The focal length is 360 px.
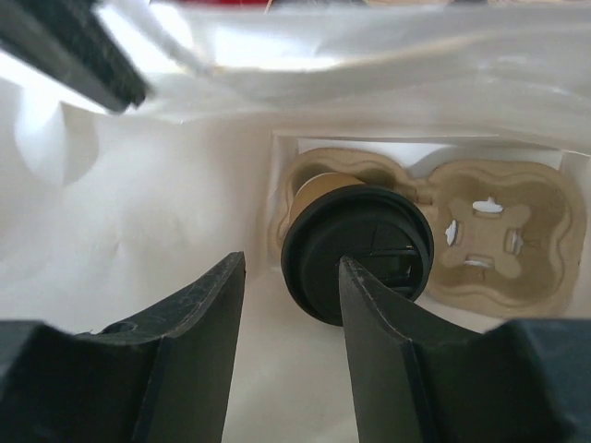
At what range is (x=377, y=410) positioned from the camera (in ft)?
0.264

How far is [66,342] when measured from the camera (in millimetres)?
40

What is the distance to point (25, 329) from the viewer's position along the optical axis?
3.4 cm

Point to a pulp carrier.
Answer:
(503, 235)

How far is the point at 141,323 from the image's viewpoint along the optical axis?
0.076 m

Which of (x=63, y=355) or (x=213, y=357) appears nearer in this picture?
(x=63, y=355)

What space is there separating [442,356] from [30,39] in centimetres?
8.2

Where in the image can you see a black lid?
(358, 251)

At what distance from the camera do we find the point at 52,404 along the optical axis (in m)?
0.038

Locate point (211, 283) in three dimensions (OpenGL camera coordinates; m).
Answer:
(-0.025, -0.019, -0.107)

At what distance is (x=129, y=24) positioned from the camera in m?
0.063

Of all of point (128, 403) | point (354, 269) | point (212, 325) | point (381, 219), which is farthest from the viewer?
point (381, 219)

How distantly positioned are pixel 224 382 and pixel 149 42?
0.310 feet

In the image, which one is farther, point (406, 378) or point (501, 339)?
point (406, 378)

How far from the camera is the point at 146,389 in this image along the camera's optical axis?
0.186 feet

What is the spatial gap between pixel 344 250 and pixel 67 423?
0.525 feet

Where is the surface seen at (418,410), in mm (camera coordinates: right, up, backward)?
(21, -32, -60)

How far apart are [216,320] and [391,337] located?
0.049 metres

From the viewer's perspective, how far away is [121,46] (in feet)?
0.217
